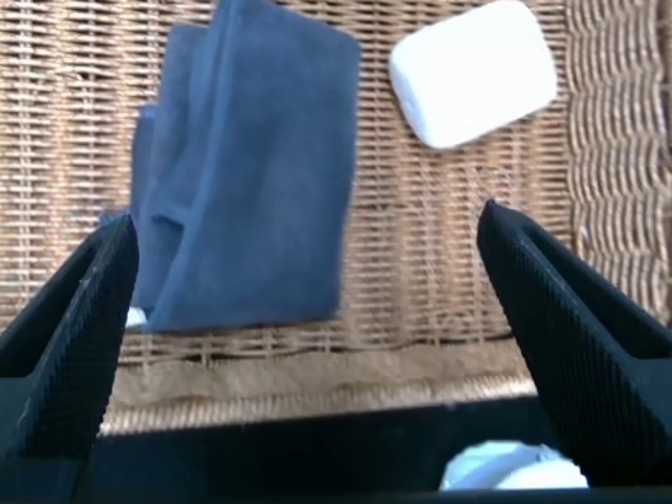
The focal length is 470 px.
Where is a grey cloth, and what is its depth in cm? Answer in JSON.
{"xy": [244, 198], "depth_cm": 19.2}
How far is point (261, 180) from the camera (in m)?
0.194
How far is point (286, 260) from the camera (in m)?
0.198
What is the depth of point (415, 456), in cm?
25.4
